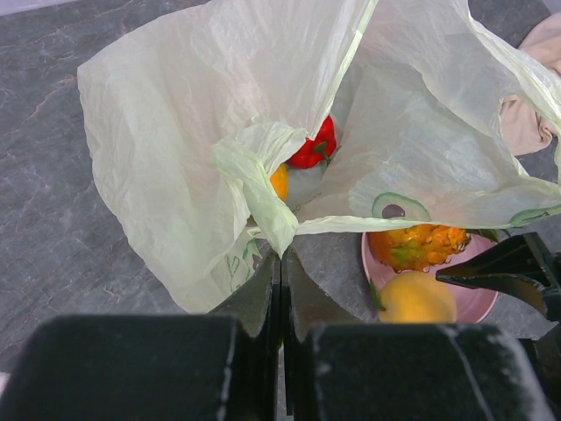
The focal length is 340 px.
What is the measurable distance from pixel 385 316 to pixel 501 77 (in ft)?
0.883

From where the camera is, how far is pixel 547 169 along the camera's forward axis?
557 millimetres

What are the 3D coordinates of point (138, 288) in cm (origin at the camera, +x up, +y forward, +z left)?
(-8.6, 38.7, 16.7)

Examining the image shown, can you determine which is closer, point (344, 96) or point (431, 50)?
point (431, 50)

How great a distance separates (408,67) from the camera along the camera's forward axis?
328 millimetres

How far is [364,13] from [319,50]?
36mm

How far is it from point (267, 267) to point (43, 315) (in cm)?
36.4

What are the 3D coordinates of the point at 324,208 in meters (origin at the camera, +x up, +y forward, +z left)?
(0.004, 0.392, -0.044)

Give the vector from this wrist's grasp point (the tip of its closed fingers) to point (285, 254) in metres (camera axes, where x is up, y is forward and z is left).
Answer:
(0.002, -0.019, -0.002)

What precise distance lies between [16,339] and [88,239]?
0.119m

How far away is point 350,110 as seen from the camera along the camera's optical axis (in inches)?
17.10

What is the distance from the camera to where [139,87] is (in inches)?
11.65

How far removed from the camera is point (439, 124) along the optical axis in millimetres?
324

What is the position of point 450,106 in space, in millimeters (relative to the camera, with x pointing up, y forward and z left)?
(95, 307, -149)

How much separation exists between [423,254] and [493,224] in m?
0.091

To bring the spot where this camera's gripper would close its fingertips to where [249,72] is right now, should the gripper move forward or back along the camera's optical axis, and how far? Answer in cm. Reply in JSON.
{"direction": "forward", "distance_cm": 11.3}

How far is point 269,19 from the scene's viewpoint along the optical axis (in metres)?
0.259

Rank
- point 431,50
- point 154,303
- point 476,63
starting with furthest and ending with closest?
point 154,303, point 431,50, point 476,63

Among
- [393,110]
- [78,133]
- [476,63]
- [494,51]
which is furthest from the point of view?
[78,133]

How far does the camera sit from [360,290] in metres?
0.437

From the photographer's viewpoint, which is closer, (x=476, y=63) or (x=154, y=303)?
(x=476, y=63)

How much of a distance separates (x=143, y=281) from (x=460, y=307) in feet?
1.300

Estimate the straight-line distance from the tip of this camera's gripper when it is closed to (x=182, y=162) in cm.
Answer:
16.1

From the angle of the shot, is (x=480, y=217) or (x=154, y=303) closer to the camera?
(x=480, y=217)

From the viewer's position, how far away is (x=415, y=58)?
31.6 cm

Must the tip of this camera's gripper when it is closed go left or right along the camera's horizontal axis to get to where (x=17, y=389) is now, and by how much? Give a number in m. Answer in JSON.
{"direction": "left", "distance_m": 0.021}

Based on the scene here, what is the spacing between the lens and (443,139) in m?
0.321
